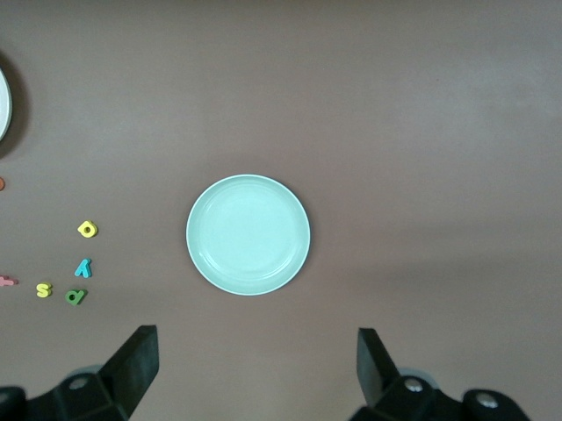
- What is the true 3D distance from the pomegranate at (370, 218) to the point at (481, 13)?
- I don't see a pomegranate.
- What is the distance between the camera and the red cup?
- There isn't a red cup in this view.
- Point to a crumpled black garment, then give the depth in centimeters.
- This photo doesn't show any crumpled black garment.
- Estimate the camera's range to the green plate.
- It's about 56.7 cm away.
